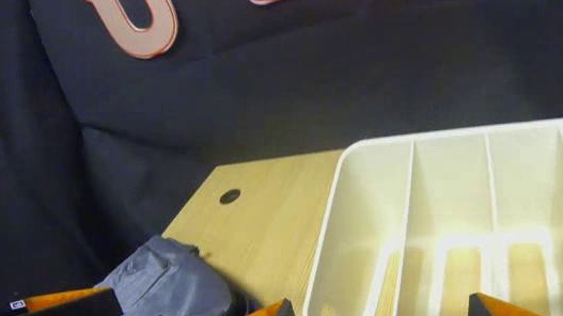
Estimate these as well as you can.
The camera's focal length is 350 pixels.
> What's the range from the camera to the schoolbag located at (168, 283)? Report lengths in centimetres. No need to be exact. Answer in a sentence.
In camera coordinates, the schoolbag located at (168, 283) has a depth of 52 cm.
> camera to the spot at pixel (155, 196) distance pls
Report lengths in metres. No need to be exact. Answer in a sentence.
From the viewpoint of this photo, the spot at pixel (155, 196) is 1.10 m away.
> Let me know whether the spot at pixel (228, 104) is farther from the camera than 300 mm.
Yep.
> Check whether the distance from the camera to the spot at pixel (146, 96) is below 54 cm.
Nope.
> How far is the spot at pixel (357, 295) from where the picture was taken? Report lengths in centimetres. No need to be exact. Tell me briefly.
The depth of the spot at pixel (357, 295) is 37 cm.
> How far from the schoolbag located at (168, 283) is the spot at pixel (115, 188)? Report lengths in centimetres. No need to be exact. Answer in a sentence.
A straight line from the spot at pixel (115, 188) to the schoolbag located at (168, 283) would be 67 cm long.
